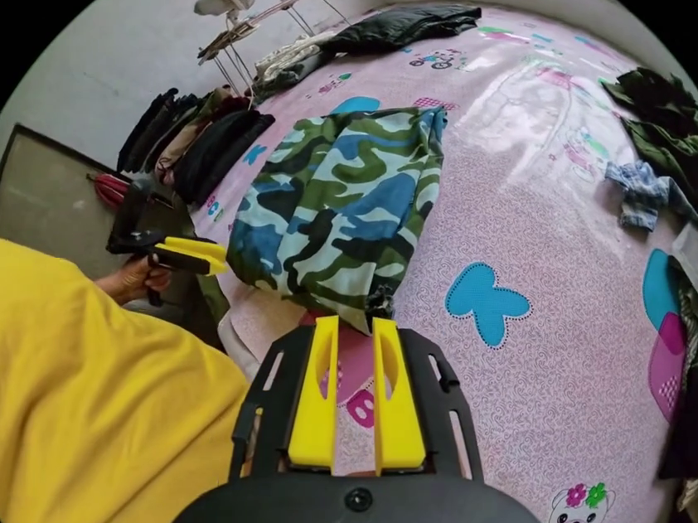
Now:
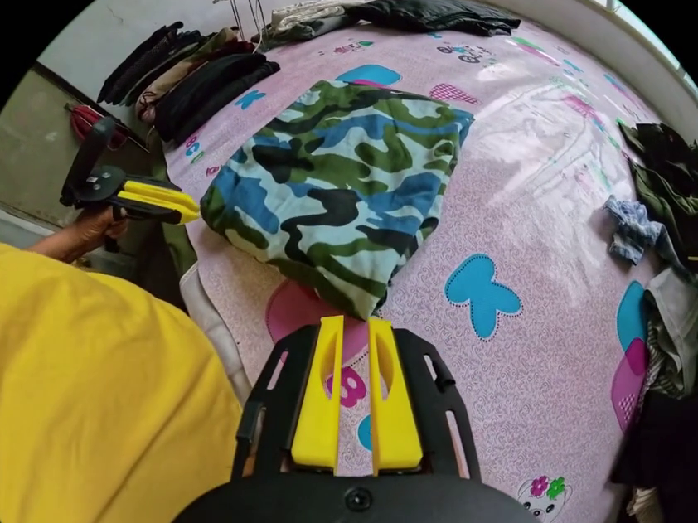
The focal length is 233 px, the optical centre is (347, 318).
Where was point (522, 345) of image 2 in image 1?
[537, 346]
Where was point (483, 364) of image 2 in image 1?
[497, 373]
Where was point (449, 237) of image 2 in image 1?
[443, 253]
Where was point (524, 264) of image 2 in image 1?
[526, 262]
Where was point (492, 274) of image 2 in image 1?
[493, 280]
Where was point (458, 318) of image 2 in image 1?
[463, 330]
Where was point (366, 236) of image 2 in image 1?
moved
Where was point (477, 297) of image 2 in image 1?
[481, 305]
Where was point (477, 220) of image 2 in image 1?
[468, 230]
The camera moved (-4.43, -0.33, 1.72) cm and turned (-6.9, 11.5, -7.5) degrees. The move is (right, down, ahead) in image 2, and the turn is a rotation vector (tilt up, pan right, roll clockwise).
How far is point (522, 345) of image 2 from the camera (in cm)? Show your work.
In image 1: (537, 346)
Lens distortion: too large to triangulate
Depth by eye ≈ 21.7 cm
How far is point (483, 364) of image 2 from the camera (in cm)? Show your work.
In image 1: (497, 373)
Lens distortion: too large to triangulate
Depth by eye ≈ 22.3 cm
